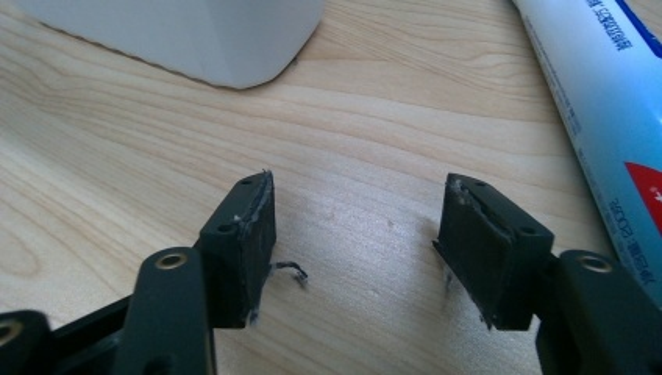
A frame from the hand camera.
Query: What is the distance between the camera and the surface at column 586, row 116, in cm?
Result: The surface at column 586, row 116 sits about 11.1 cm away.
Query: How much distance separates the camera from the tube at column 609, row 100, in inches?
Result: Roughly 4.1 in.
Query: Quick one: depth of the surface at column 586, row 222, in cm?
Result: 11.1 cm.
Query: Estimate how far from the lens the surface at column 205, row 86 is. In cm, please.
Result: The depth is 14.2 cm.
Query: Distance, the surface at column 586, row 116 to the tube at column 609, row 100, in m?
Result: Roughly 0.008 m in a straight line.
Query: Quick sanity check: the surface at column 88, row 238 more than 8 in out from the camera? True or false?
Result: false
